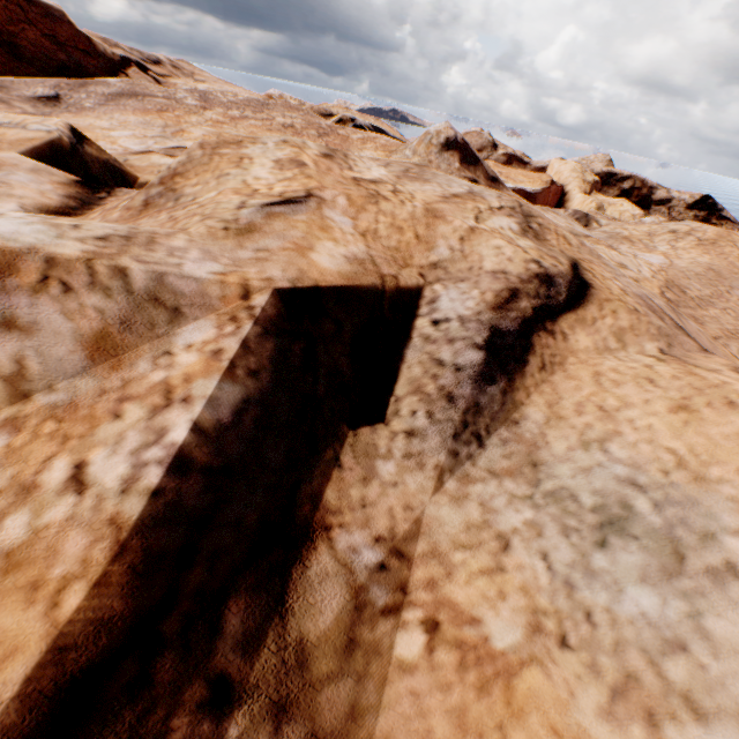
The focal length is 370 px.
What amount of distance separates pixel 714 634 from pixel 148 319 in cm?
535

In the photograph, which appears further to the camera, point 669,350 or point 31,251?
point 669,350

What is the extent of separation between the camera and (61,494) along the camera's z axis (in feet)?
7.57

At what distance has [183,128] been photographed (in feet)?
55.0

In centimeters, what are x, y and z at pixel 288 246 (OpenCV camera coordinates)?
(-97, -146, 440)

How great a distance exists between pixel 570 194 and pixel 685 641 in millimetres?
47536

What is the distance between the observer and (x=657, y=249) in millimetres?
12242

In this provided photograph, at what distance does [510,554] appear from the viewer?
364cm

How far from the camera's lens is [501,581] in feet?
11.3

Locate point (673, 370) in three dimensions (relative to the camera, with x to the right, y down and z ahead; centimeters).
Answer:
(381, 1, 462)

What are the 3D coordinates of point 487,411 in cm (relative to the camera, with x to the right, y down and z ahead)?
(141, 50, 439)

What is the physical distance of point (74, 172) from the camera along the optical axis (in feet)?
28.7

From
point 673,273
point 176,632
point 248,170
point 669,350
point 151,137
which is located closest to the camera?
point 176,632

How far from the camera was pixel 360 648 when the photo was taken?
9.25 ft

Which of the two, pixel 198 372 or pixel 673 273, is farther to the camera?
pixel 673 273

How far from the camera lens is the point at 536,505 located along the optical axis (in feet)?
13.0

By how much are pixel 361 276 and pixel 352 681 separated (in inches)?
156

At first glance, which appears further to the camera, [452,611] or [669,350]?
[669,350]

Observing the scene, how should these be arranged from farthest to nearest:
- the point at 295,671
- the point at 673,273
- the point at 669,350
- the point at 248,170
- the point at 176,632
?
the point at 673,273 → the point at 248,170 → the point at 669,350 → the point at 295,671 → the point at 176,632

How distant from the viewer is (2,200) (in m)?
6.14

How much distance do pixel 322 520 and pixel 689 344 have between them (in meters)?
5.62

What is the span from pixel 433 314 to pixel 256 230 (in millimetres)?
2497

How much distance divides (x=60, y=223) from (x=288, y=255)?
2.26 m
